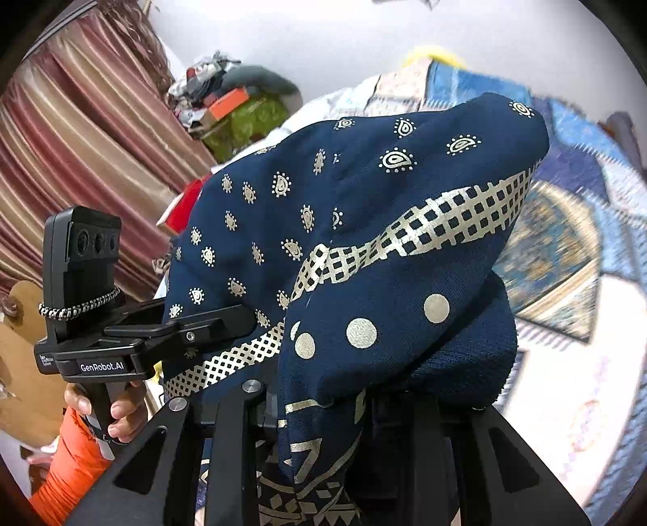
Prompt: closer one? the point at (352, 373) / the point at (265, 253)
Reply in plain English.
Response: The point at (352, 373) is nearer.

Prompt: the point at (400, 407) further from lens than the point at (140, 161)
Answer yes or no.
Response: No.

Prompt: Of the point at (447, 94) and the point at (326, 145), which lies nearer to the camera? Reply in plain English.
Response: The point at (326, 145) sits closer.

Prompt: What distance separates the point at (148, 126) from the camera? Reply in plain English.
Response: About 1.107 m.

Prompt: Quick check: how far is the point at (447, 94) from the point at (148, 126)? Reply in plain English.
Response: 1.703 m or so.

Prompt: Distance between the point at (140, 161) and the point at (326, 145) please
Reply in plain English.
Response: They're about 1.772 m apart.

